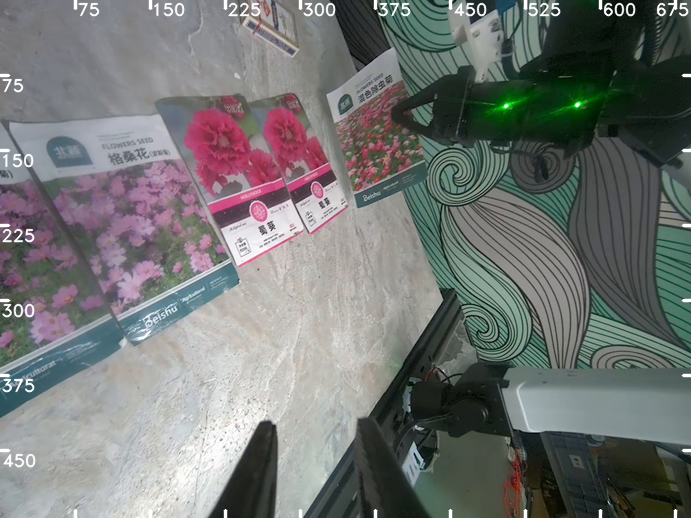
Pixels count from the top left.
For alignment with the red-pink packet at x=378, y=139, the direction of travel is right.
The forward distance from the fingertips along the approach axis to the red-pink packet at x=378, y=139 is 39.9 centimeters.
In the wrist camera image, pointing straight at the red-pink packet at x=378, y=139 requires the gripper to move up.
